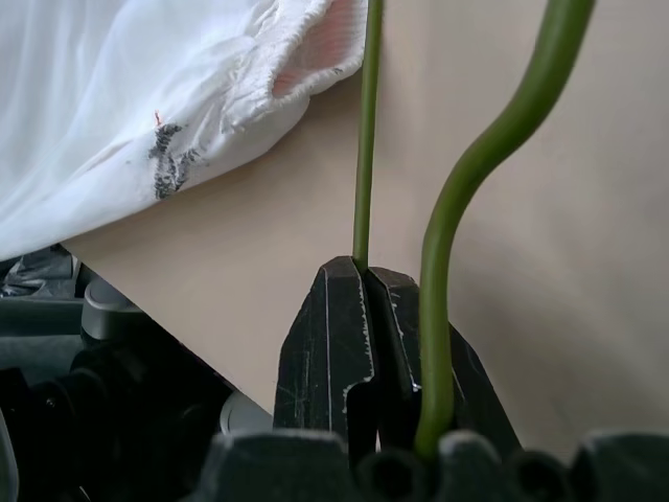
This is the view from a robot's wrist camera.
> Estimate how far pixel x=36, y=155 lies from pixel x=558, y=352 in the physical scene.
Around 12.7 in
> closer one? pixel x=36, y=155 / pixel x=128, y=254
Pixel x=128, y=254
> Is pixel x=558, y=352 out past 9 in from the camera?
No
